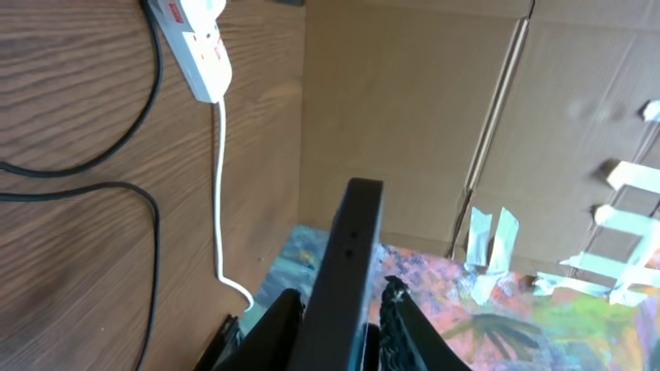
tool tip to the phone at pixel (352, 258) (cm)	1.9
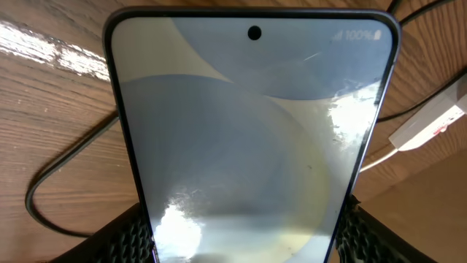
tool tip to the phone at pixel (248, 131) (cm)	4.1
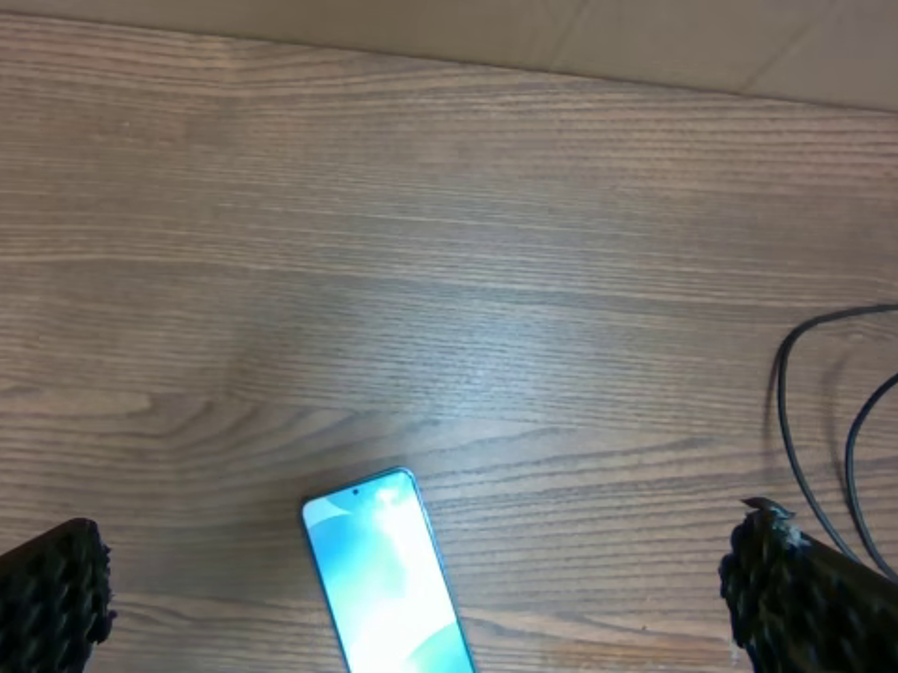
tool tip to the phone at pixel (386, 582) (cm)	31.0
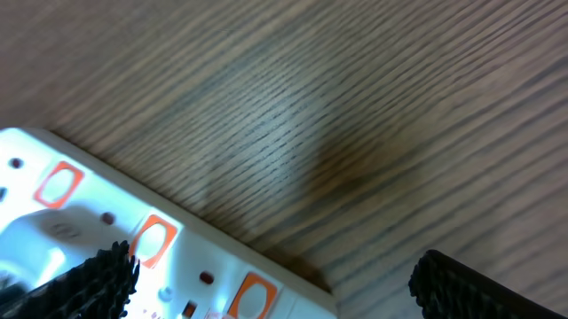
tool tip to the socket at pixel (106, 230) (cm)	9.1
